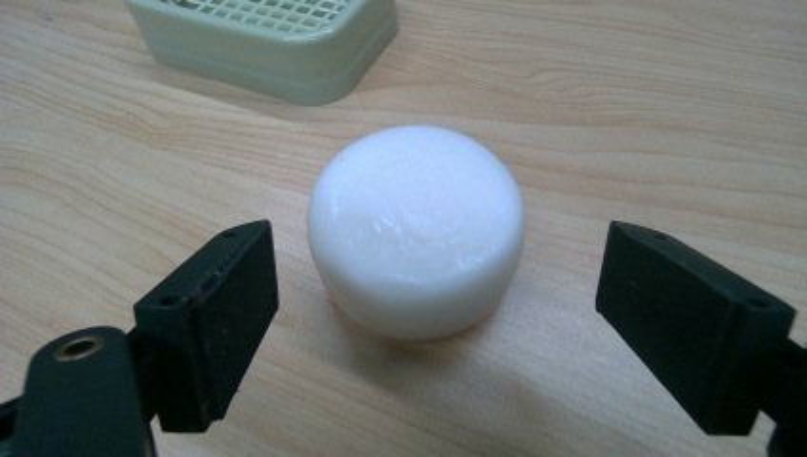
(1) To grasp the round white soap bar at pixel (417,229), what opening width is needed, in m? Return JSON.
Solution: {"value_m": 0.060}
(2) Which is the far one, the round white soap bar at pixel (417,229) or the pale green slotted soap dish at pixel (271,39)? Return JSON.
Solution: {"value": "pale green slotted soap dish"}
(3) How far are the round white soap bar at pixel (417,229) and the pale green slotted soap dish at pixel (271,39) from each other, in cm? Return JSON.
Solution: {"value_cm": 11.7}
